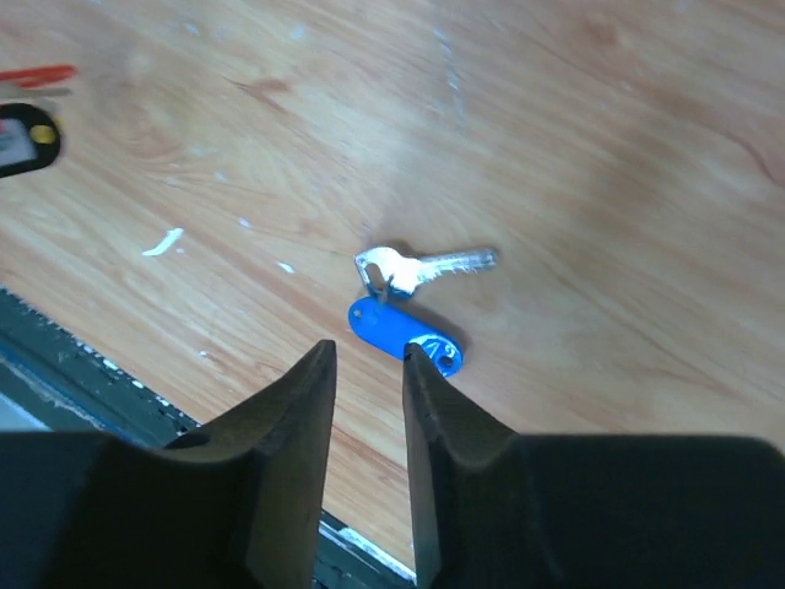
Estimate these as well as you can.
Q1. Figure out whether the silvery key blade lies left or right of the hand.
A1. Right, as far as I can tell.

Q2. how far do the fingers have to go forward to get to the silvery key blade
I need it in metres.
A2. Around 0.041 meters to go.

